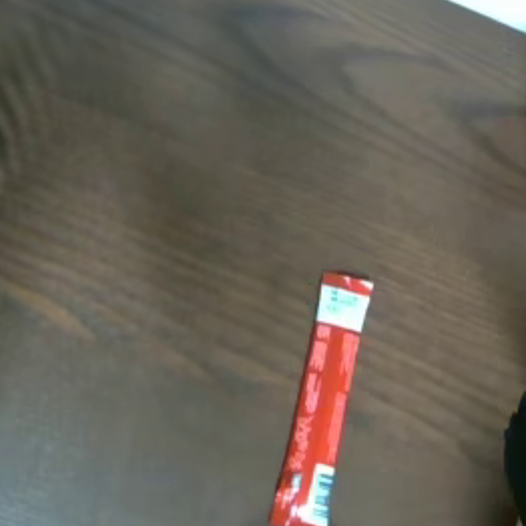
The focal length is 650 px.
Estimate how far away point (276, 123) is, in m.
0.468
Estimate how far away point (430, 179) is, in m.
0.482
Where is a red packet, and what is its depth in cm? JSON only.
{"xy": [302, 504], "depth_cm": 37.9}
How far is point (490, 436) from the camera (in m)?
0.424
